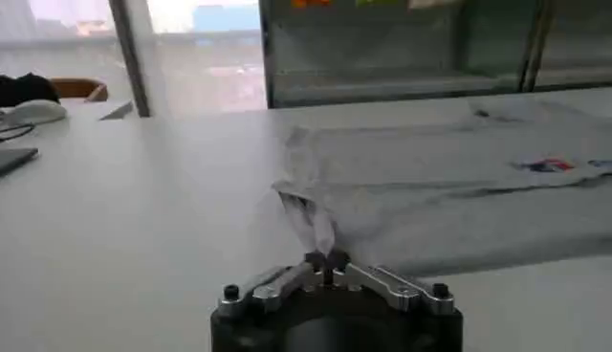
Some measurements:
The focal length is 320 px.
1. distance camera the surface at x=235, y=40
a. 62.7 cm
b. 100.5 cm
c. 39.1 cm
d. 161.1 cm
d
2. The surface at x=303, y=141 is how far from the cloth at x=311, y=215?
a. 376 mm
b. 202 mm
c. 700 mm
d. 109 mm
b
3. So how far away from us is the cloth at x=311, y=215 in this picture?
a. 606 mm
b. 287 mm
b
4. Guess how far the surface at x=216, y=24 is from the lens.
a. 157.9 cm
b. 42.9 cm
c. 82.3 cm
a
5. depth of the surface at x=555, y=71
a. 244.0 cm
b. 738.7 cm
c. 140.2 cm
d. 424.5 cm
c
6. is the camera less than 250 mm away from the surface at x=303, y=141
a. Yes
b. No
b
